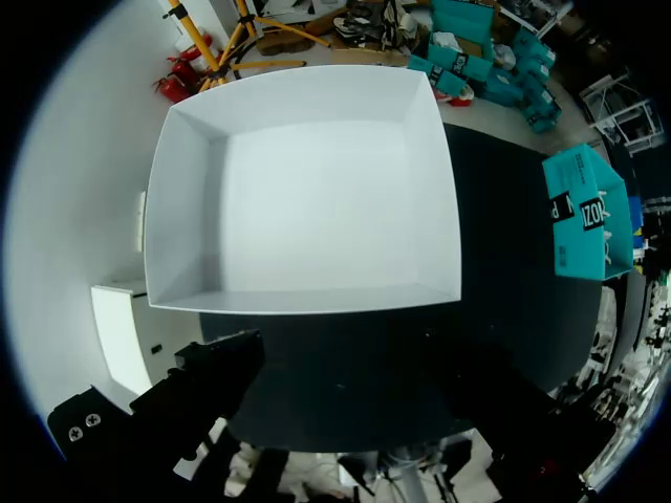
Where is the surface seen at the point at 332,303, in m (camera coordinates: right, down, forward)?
(-0.010, 0.053, 0.252)

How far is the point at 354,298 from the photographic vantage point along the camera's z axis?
0.902 feet

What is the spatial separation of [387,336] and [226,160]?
16.57 inches

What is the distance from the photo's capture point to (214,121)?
27.4 cm

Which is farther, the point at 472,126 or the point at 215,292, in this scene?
the point at 472,126

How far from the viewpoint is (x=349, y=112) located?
1.025ft

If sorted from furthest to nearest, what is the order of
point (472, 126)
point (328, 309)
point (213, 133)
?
point (472, 126), point (213, 133), point (328, 309)

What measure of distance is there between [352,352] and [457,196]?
1.075 feet

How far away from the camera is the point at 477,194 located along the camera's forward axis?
1.136 ft

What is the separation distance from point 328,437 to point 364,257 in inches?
15.13

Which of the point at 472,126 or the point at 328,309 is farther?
the point at 472,126

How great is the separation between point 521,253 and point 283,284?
0.468m

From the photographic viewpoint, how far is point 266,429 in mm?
352

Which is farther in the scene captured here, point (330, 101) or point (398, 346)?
point (398, 346)

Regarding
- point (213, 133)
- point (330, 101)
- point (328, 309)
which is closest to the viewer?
point (328, 309)

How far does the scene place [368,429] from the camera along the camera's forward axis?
1.152 feet

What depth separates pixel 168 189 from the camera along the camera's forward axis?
0.242 meters

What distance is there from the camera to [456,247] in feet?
0.687

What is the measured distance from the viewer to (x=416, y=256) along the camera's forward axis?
336 millimetres

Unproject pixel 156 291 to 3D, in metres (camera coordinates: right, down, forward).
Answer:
(-0.261, 0.049, 0.230)

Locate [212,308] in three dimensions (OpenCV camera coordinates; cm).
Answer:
(-14.9, 5.9, 22.0)

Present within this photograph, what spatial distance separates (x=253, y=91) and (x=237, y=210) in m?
0.197

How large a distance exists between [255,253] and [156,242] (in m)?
0.164
